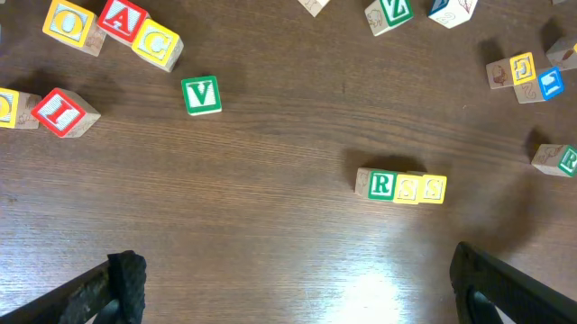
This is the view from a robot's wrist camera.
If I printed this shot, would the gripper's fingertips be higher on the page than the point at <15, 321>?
Yes
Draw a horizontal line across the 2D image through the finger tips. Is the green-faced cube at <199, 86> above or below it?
Above
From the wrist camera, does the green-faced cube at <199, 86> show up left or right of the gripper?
Left
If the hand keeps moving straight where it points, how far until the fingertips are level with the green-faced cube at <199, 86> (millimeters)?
189 millimeters
